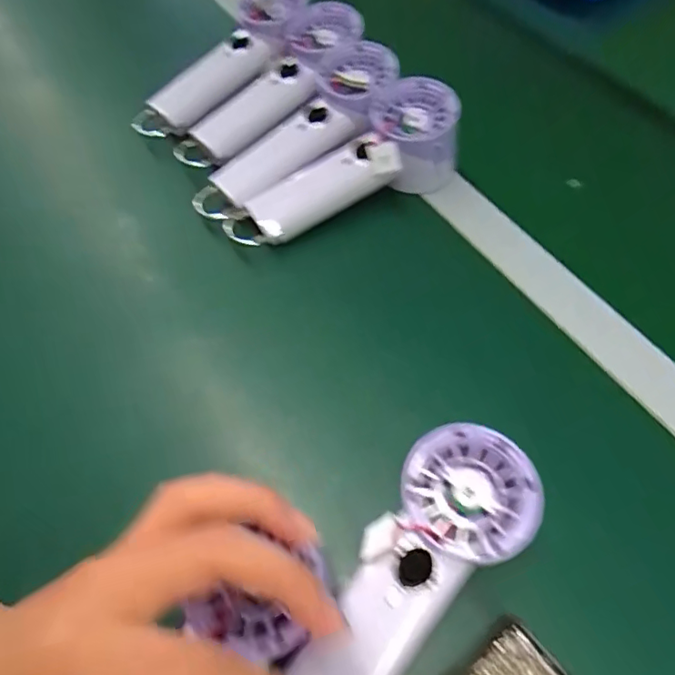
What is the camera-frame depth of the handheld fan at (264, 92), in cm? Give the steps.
Edge pixels: (352, 6), (199, 168)
Actual size across the view ≈ 18.8 cm
Apparent size = √((352 − 199)² + (168 − 6)²) = 223 px
Focal length ≈ 530 px
Depth = focal length × actual size / apparent size = 530 × 18.8 / 223 = 44.7 cm
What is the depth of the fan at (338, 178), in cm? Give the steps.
Edge pixels: (248, 246), (445, 84)
Actual size across the view ≈ 19.7 cm
Apparent size = √((445 − 248)² + (246 − 84)²) = 255 px
Depth = focal length × actual size / apparent size = 530 × 19.7 / 255 = 40.9 cm
